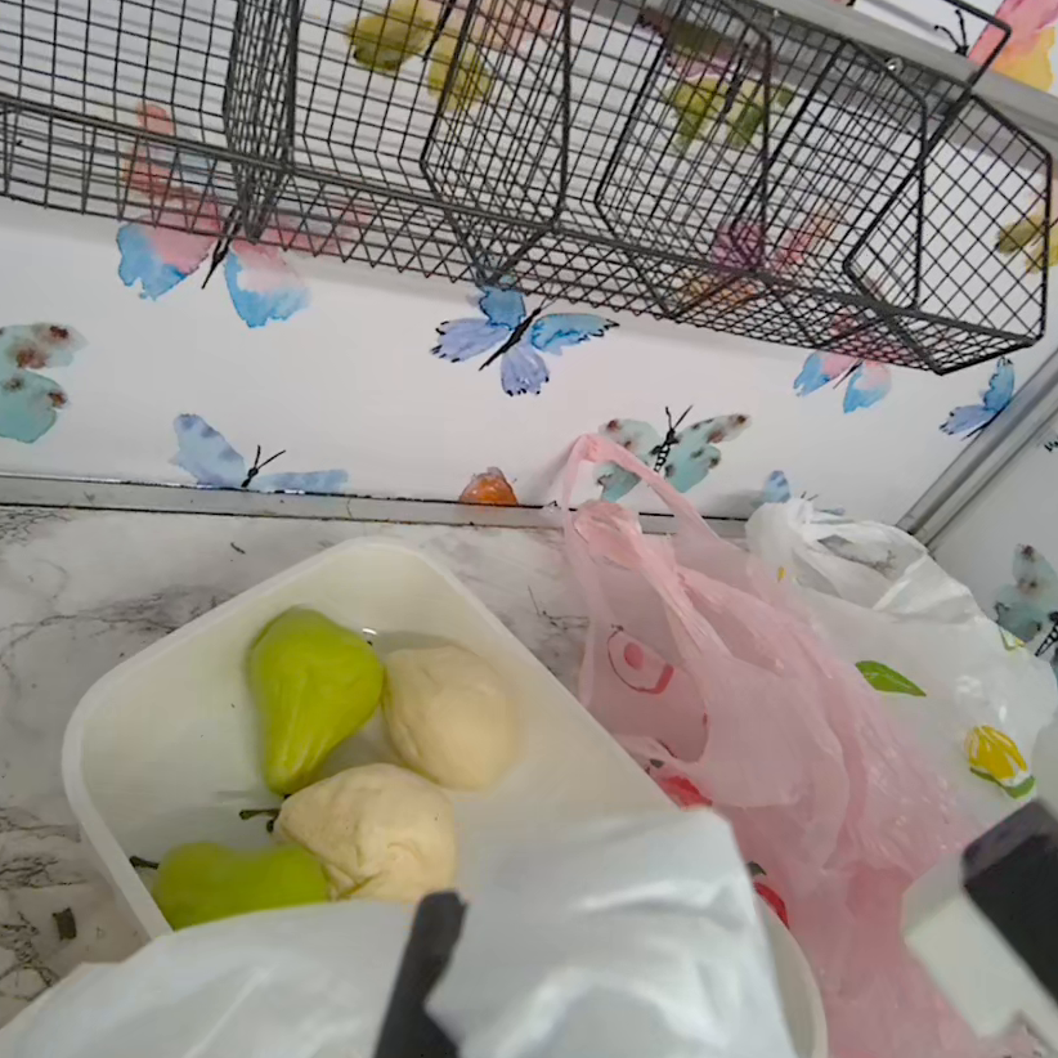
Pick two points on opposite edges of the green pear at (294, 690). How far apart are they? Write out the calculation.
Physical size ≈ 6.8 cm
Opposite edges: (251, 647), (344, 740)
Size in the image = √((344 − 251)² + (740 − 647)²) = 132 px
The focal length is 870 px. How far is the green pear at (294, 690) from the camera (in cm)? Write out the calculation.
Distance = focal length × physical size / size in the image = 870 × 6.8 / 132 = 44.8 cm
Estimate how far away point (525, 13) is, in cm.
45.7
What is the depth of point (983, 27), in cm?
54.6
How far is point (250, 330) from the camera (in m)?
0.56
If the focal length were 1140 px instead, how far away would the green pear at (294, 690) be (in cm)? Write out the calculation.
Distance = focal length × physical size / size in the image = 1140 × 6.8 / 132 = 58.7 cm
